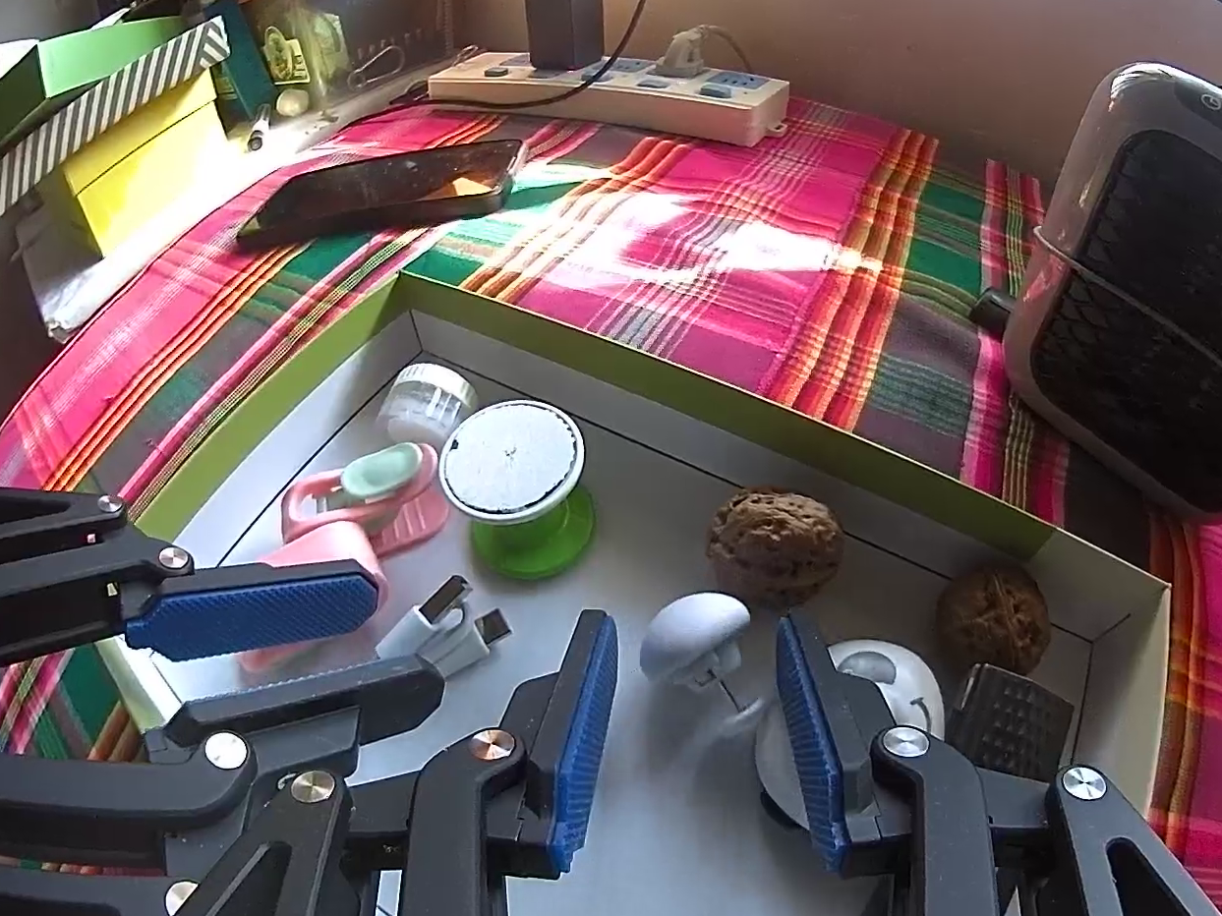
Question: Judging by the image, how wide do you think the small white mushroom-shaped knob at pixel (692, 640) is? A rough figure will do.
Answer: 2 cm

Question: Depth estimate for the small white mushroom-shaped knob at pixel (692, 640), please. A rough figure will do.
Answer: 12 cm

